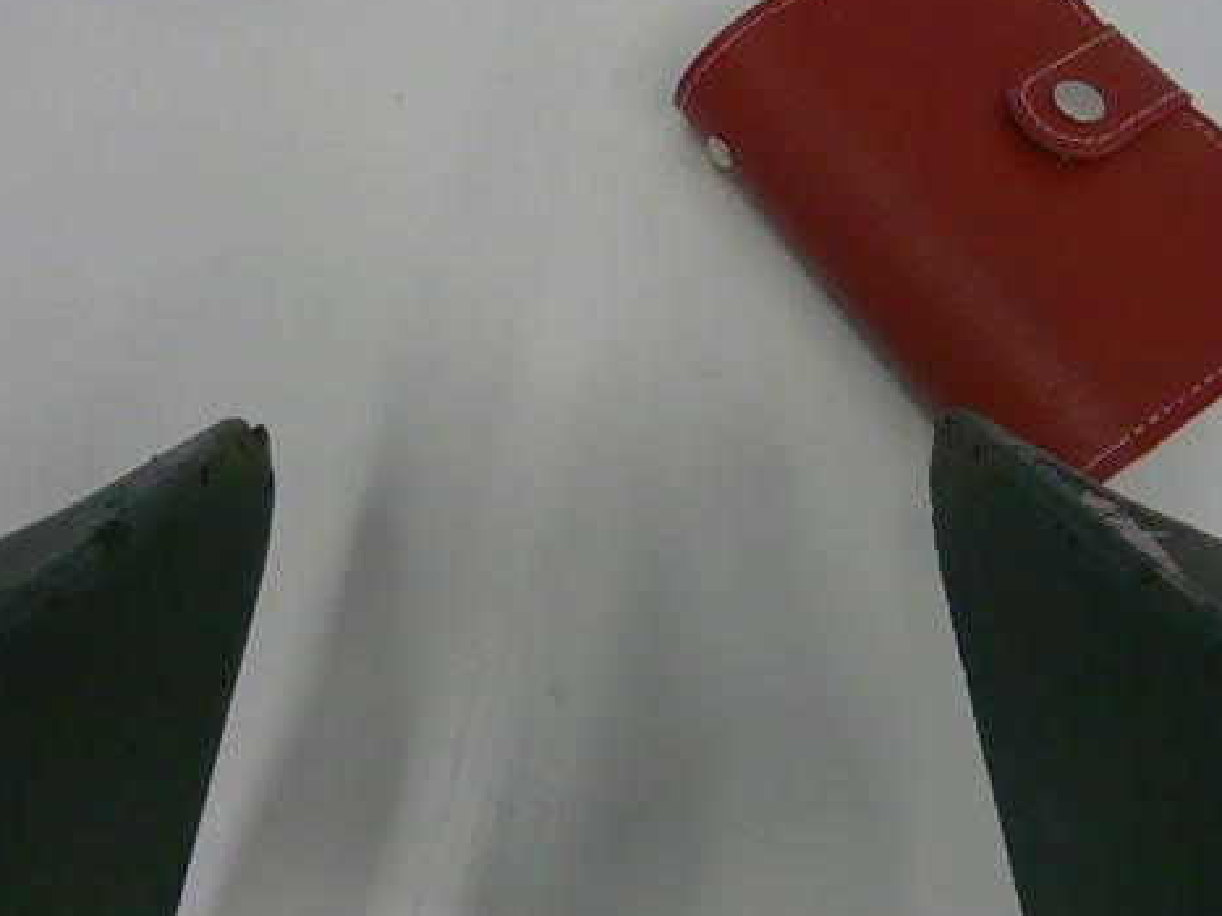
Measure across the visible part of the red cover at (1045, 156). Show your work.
True span: about 7.2 cm
Opposite edges: (869, 334), (1144, 58)
Apparent span = sqrt((1144 - 869)^2 + (334 - 58)^2) = 390 px
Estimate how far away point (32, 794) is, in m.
0.087
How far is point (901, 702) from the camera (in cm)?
18.3
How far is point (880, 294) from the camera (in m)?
0.197
